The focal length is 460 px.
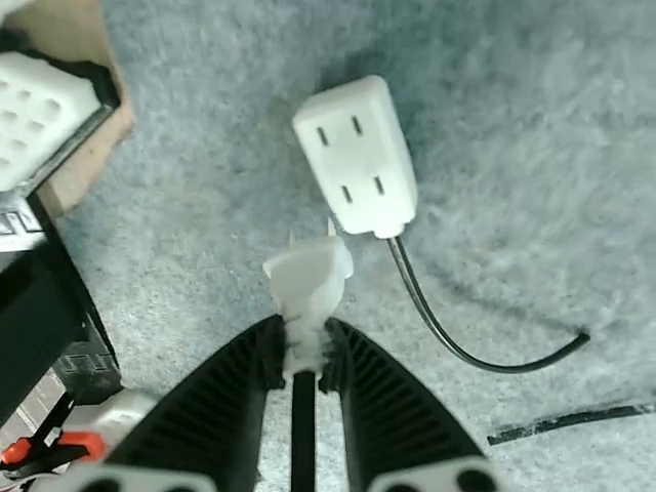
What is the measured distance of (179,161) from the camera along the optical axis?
176 mm

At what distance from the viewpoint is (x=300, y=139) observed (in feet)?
0.497

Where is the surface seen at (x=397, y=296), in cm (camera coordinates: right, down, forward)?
(2.6, 2.2, 20.4)

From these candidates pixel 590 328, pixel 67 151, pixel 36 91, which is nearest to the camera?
pixel 36 91

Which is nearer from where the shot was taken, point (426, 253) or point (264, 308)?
point (426, 253)

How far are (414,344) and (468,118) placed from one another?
0.355 feet

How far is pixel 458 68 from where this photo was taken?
0.501 ft

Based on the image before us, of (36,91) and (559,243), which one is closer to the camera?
(36,91)

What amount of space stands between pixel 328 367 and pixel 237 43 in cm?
10.9

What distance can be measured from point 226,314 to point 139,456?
137 millimetres

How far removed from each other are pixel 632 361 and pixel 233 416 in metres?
0.200

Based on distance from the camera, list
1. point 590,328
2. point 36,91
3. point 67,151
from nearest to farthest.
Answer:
point 36,91 → point 67,151 → point 590,328

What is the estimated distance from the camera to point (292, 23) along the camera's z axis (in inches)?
5.86

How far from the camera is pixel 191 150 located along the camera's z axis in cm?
17.4

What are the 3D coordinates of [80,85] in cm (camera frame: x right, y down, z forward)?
(-8.7, -5.4, 15.6)

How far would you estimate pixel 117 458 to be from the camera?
0.078 metres

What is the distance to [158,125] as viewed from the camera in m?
0.169

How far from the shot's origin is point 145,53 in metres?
0.156

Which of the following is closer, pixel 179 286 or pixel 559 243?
pixel 559 243

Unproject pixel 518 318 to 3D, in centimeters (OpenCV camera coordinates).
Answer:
(7.9, 3.2, 20.6)

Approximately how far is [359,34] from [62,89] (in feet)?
0.323

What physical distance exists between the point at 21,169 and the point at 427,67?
147mm

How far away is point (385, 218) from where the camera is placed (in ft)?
0.536
